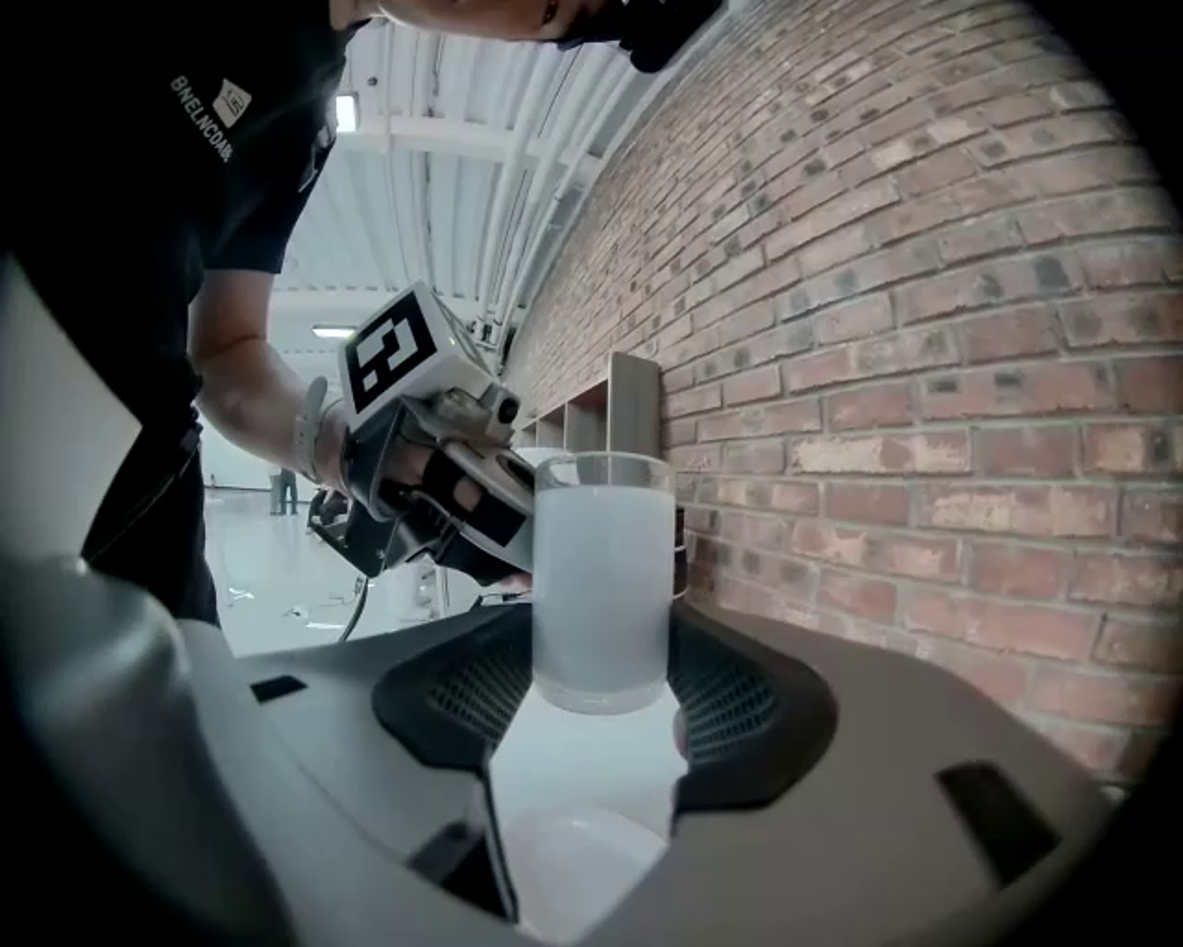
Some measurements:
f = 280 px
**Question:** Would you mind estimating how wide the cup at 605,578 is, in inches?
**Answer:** about 1.9 in

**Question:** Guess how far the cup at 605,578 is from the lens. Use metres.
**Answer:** about 0.082 m

